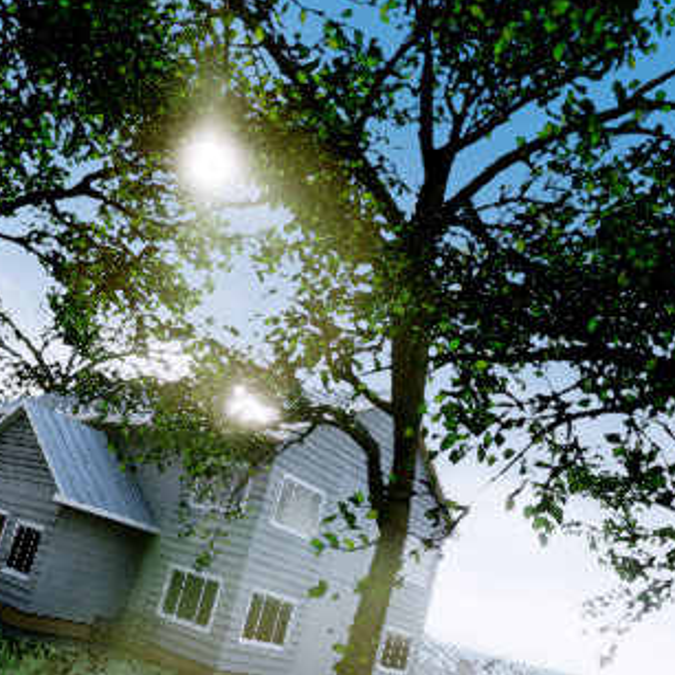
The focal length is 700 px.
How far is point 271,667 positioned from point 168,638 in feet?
9.19

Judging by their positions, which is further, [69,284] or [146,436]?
[146,436]

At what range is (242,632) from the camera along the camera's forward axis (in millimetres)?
16314

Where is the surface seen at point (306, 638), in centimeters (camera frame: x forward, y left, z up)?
(1834, 87, -834)

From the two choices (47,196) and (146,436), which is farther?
(146,436)

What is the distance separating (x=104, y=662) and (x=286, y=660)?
5.32 metres

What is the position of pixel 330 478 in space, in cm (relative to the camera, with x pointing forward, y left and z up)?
(1939, 26, -403)

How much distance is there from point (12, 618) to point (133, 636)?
3.22m

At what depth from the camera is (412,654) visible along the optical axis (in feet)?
75.4

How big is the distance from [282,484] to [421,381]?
911 cm

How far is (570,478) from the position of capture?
4997 mm

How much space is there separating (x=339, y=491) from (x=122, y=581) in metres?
6.58

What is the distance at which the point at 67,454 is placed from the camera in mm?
18086

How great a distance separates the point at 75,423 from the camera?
66.4 ft

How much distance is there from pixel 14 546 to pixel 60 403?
8411 millimetres

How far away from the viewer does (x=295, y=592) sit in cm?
1798

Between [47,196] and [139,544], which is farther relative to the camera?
[139,544]

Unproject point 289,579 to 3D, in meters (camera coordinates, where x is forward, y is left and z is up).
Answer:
(17.78, 1.32, -6.45)

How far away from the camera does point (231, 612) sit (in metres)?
16.0

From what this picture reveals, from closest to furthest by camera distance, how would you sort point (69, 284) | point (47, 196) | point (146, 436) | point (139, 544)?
point (47, 196)
point (69, 284)
point (139, 544)
point (146, 436)

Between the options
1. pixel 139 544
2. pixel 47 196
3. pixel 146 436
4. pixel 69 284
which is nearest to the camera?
pixel 47 196

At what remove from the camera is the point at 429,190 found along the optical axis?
678cm

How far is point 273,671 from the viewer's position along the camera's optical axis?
1717 centimetres
